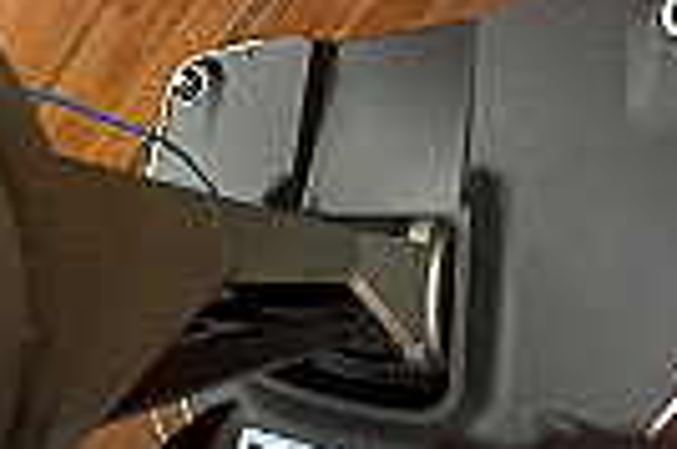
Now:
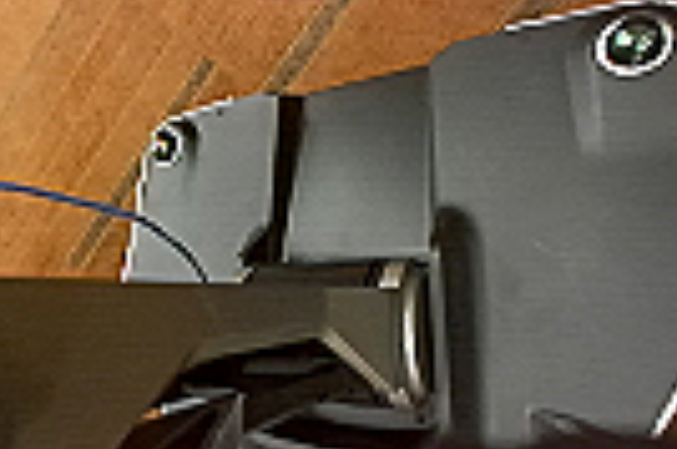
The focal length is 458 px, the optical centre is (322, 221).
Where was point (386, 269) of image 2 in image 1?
[415, 224]
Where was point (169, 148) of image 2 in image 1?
[194, 86]
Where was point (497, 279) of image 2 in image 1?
[525, 247]
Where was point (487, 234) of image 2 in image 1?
[519, 200]
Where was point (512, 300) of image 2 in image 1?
[538, 269]
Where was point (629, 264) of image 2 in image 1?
[666, 243]
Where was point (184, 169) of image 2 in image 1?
[208, 109]
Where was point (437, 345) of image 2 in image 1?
[456, 307]
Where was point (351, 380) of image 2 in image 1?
[372, 329]
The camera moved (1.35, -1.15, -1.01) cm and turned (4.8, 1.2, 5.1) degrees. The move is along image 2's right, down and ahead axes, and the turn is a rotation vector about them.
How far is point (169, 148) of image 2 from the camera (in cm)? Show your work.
In image 1: (194, 86)
Lens distortion: small
Corrected for the turn = (194, 86) rotated by (-4.8, -1.2, -5.1) degrees = (177, 138)
Disparity in y = 138 - 148 = -10 px
Pixels from centre = 138 - 221 = -83 px
Depth = (focal length · move down - pixels from centre · move ahead) / disparity = (458 · (-1.15) - (-83) · (-1.01)) / (-10) = (-526.7 - 83.83) / (-10) = -610.53 / (-10) = 61.1 cm
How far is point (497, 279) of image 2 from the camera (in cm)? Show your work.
In image 1: (525, 247)
Lens distortion: small
Corrected for the turn = (525, 247) rotated by (-4.8, -1.2, -5.1) degrees = (518, 268)
Disparity in x = 518 - 497 = 21 px
Pixels from centre = 518 - 322 = 196 px
Depth = (focal length · move right - pixels from centre · move ahead) / disparity = (458 · 1.35 - 196 · (-1.01)) / 21 = (618.3 - (-197.96)) / 21 = 816.26 / 21 = 38.9 cm
